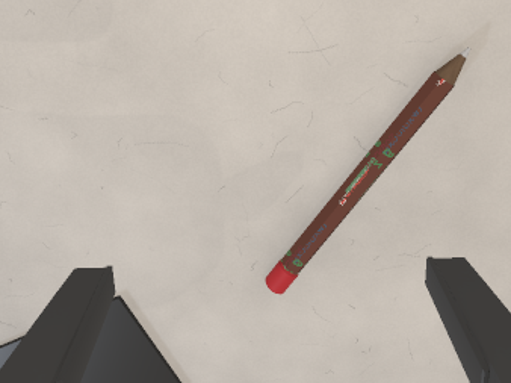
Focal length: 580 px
<question>In the wrist camera image, what side-to-side and up-down translation aligns the tool tip with pixel (x=463, y=79)? Give it in centimeters.</question>
<answer>6.6 cm to the right / 1.4 cm up</answer>
<question>What is the Euclidean distance from the gripper fingertips to the pencil? Give it in centimeters.</question>
<answer>Around 9.2 cm</answer>
<question>Report the distance pixel (x=463, y=79) lies ahead of the fingertips along the gripper's heading. Give it in centimeters.</question>
<answer>Around 9.0 cm</answer>
